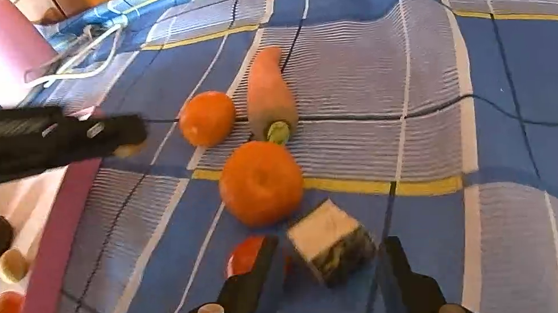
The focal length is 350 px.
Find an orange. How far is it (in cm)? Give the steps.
Position in the image: (207, 119)
Opposite edges: (207, 91), (207, 148)
Span in the image = 148 - 91 = 57 px
Actual span ≈ 3.7 cm
Depth = focal length * actual span / span in the image = 350 * 3.7 / 57 = 22.7 cm
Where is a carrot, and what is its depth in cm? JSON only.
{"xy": [270, 92], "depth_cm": 20.2}
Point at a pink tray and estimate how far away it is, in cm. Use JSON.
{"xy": [54, 240], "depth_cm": 17.7}
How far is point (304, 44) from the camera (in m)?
0.267
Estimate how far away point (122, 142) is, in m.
0.170
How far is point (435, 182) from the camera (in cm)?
16.1
